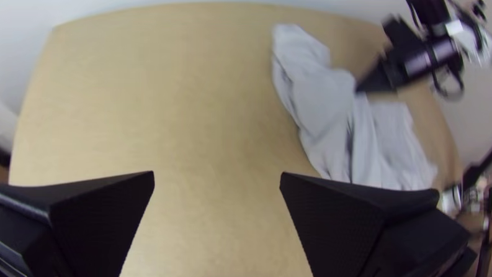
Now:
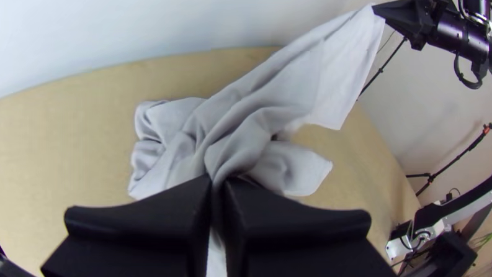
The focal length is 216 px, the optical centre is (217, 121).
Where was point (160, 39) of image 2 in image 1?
out of view
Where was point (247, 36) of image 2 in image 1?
[346, 11]
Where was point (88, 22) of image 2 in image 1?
out of view
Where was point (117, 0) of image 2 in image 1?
out of view
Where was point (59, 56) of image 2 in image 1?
out of view
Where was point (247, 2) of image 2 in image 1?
out of view
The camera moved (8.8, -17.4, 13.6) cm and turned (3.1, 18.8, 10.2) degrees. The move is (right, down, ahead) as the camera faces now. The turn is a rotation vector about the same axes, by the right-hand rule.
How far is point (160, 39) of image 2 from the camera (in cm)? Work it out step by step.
In image 1: out of view, so can't triangulate
Estimated depth: about 45.4 cm
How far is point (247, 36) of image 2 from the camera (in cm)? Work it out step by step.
In image 1: (346, 11)
Lens distortion: too large to triangulate
Estimated depth: about 61.4 cm
